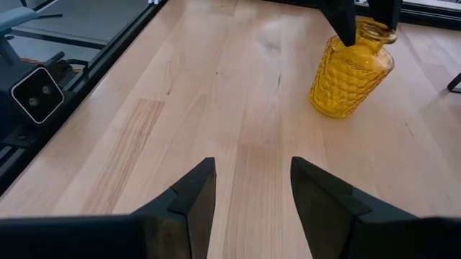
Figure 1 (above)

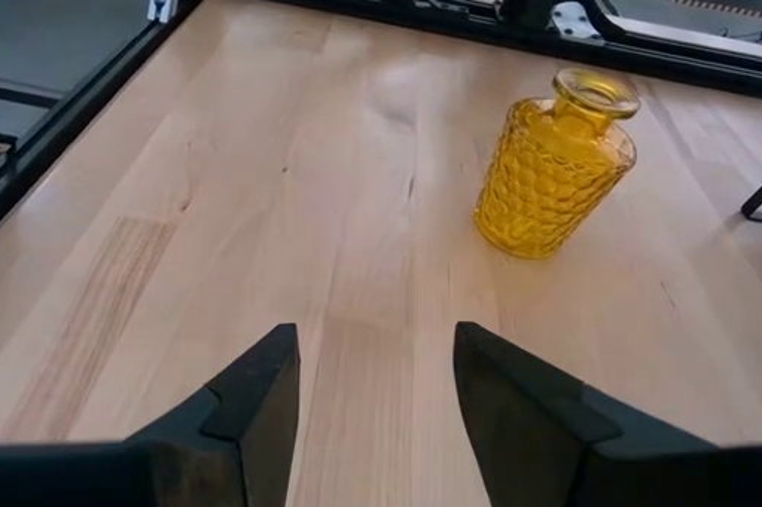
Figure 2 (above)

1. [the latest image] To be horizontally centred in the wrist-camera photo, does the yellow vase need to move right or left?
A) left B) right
A
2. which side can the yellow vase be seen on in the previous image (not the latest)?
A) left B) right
B
